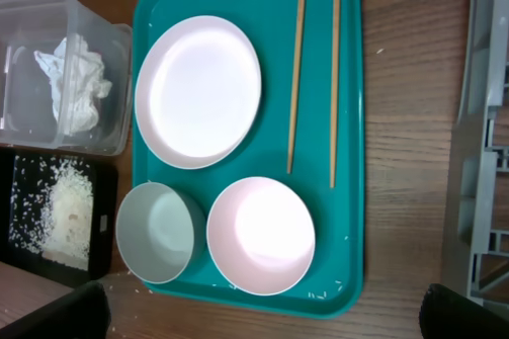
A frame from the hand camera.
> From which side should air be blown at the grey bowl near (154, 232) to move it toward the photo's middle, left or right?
left
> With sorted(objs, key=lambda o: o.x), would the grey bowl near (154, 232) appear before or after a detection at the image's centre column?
before
